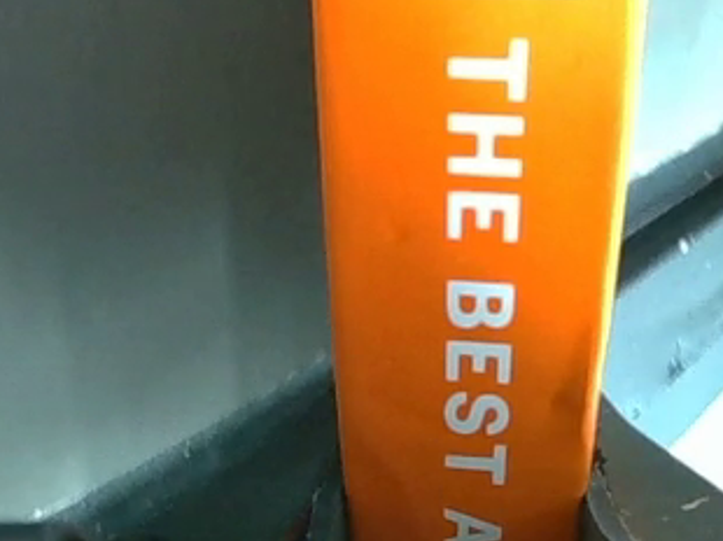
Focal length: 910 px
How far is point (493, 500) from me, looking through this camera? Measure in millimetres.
I'd say 81 millimetres.
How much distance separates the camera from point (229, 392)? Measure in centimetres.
Point (229, 392) sits about 16.3 centimetres away.
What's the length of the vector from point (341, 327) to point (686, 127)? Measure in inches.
Approximately 8.7 inches.
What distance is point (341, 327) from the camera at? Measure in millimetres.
77 millimetres.
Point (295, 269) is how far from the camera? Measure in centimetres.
Roughly 16.2 centimetres from the viewpoint.
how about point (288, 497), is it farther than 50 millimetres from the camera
yes
